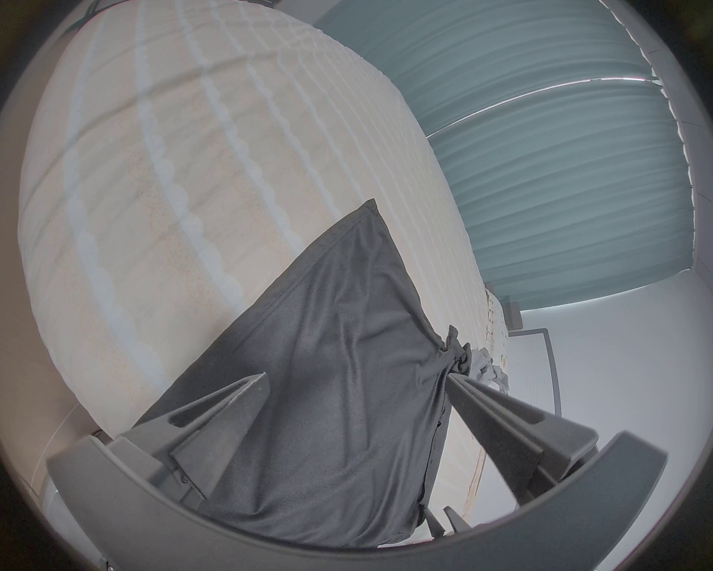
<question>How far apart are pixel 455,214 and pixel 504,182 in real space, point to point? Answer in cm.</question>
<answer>68.0 cm</answer>
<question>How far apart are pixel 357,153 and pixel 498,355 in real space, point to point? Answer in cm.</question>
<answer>112.8 cm</answer>
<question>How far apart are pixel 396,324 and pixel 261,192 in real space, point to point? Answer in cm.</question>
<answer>23.8 cm</answer>
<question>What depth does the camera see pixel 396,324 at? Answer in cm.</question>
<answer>27.8 cm</answer>
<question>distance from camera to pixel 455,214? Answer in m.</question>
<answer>0.920 m</answer>
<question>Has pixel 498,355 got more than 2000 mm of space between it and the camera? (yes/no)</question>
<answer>no</answer>
